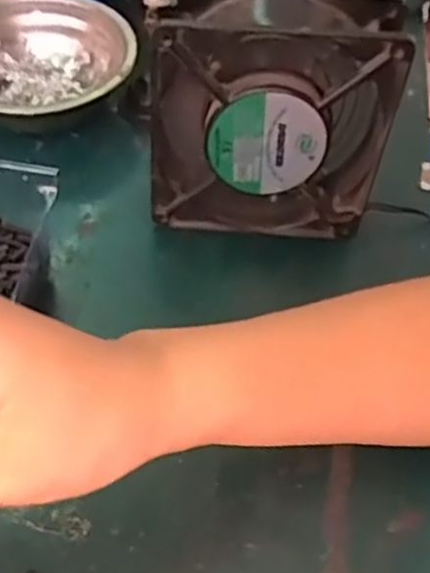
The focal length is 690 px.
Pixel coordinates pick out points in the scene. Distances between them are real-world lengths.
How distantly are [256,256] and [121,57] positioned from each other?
0.562ft

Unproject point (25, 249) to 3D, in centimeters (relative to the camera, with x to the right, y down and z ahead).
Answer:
(-9.8, -1.8, 35.8)

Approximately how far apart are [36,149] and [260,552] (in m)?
0.299

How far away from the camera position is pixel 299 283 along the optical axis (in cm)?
41.9

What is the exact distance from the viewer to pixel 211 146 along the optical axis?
1.245ft

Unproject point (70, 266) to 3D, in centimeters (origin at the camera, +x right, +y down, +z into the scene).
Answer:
(-8.1, -1.0, 39.2)

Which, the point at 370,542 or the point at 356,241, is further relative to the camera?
the point at 356,241

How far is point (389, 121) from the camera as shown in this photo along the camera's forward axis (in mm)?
371

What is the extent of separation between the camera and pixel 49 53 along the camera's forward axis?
50.6cm

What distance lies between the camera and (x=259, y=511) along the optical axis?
298 mm

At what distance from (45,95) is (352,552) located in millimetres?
352

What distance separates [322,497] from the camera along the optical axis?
304mm

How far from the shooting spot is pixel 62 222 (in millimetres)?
416

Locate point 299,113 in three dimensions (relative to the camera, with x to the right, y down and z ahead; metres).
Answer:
(0.040, -0.081, 0.360)

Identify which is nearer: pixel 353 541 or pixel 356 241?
pixel 353 541

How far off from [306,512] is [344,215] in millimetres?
178

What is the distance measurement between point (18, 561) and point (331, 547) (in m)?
0.133

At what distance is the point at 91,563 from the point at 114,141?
286 mm

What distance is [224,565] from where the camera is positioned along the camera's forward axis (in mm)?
280

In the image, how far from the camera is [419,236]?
428 millimetres
